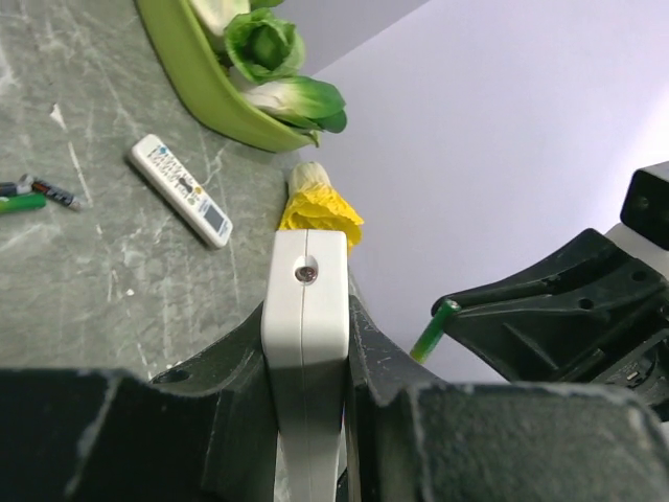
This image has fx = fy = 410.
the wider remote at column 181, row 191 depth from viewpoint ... 41.1 centimeters
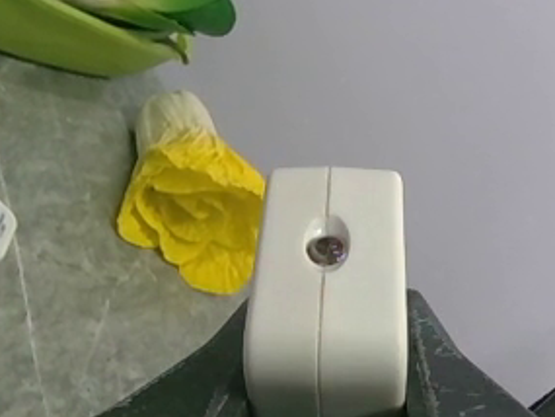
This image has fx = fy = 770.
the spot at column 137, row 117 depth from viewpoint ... 81.5 centimeters
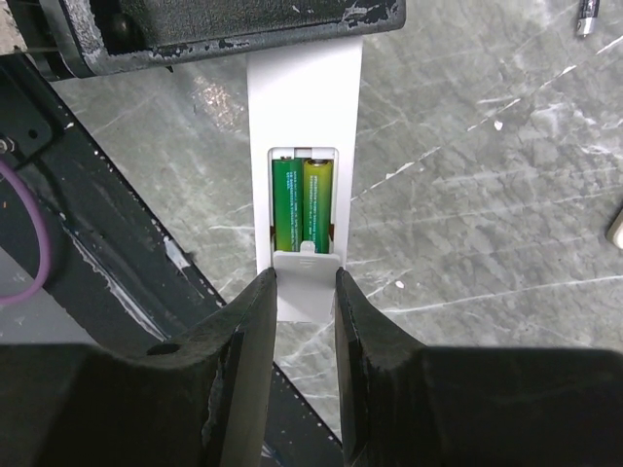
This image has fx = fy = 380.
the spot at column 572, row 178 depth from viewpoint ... 28.6 centimeters
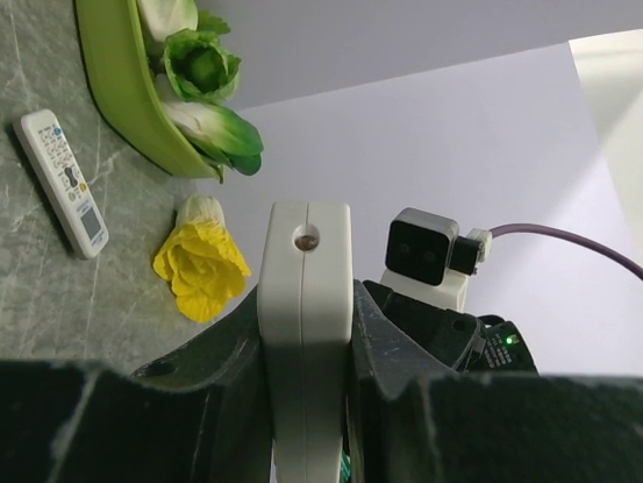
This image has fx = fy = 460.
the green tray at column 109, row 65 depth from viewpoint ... 51.6 centimeters
